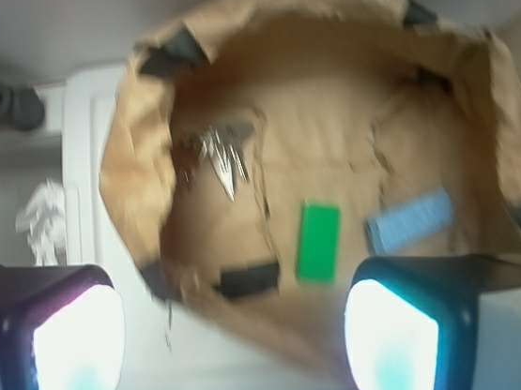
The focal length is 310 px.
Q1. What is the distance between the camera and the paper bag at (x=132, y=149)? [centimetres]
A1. Roughly 15.9 cm.

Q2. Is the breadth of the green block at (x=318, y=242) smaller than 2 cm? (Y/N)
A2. N

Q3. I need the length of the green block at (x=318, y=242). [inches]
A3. Approximately 2.4 in.

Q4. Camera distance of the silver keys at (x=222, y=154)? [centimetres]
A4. I'd estimate 26.2 cm.

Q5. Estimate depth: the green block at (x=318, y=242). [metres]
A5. Looks like 0.245 m.

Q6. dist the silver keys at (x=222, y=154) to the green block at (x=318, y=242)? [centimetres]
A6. Close to 10.6 cm.

